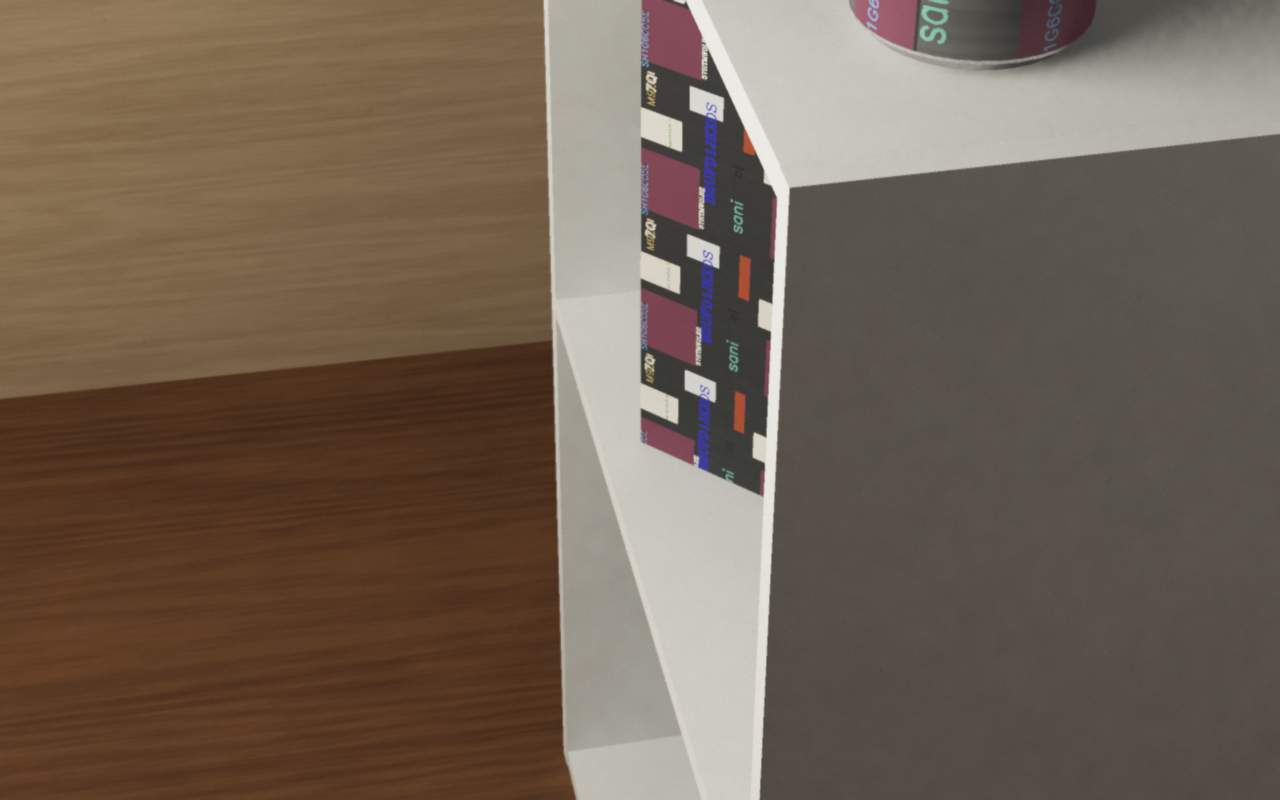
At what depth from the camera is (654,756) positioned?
46.48 inches

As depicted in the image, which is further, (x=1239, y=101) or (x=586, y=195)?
(x=586, y=195)

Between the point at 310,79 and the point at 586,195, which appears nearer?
the point at 586,195

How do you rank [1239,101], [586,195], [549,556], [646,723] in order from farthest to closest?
1. [549,556]
2. [646,723]
3. [586,195]
4. [1239,101]

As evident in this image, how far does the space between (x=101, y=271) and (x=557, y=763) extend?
0.436 metres

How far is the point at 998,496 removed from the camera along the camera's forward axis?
631 mm

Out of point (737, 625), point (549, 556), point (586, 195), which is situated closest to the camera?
point (737, 625)

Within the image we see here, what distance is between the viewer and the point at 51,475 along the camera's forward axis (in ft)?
4.506

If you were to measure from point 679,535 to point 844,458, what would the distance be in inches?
11.02

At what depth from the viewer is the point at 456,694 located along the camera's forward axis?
1.229 meters

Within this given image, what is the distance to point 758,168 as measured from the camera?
0.816 m

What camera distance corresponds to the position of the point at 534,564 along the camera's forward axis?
1311mm

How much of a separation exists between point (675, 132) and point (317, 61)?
54.7 centimetres

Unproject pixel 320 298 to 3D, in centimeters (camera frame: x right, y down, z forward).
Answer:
(-19.8, -6.3, 143.0)

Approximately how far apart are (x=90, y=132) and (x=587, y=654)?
1.465ft

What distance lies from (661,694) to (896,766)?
48.8cm

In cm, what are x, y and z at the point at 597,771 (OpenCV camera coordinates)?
(-2.2, 18.9, 117.2)

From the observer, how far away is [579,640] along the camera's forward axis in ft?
3.730

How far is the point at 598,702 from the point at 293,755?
164mm

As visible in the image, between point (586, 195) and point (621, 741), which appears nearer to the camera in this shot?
point (586, 195)

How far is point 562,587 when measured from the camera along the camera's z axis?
1114mm

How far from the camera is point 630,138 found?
0.967 m

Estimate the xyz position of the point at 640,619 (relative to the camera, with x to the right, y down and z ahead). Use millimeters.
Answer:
(0, 108, 1137)
